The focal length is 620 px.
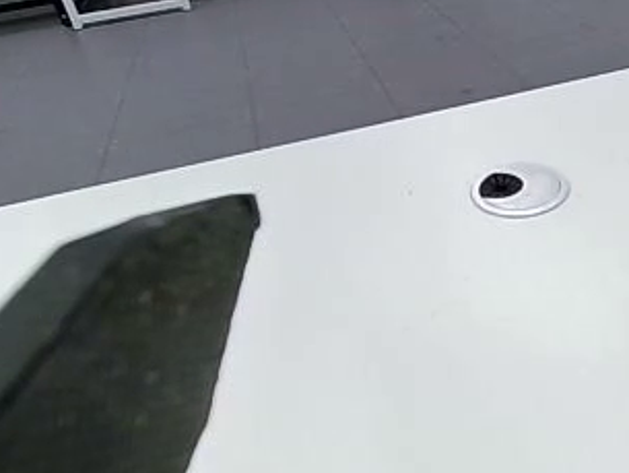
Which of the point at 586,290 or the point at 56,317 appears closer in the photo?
the point at 56,317

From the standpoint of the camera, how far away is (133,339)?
0.073m

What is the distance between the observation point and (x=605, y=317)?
29.1 cm

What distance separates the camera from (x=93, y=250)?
0.074m

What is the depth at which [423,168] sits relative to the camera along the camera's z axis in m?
0.432

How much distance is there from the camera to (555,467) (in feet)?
0.781

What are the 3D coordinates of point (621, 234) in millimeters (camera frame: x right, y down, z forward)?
(177, 0, 338)

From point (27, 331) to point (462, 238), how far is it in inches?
12.71

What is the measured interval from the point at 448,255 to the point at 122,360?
0.987 ft

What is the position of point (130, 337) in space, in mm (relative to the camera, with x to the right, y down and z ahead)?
(-19, 10, 73)

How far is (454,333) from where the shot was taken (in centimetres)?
30.6

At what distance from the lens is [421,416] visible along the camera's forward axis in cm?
27.3

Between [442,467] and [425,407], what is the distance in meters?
0.030

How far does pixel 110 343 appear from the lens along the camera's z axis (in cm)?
7.0

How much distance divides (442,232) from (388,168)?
86 mm

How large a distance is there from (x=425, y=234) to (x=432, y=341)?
0.087m

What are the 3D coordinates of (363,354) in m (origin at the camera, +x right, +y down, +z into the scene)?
(0.025, 0.057, 0.309)

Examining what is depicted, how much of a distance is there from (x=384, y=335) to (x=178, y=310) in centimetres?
24.2

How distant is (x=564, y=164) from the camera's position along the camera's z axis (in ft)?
1.328
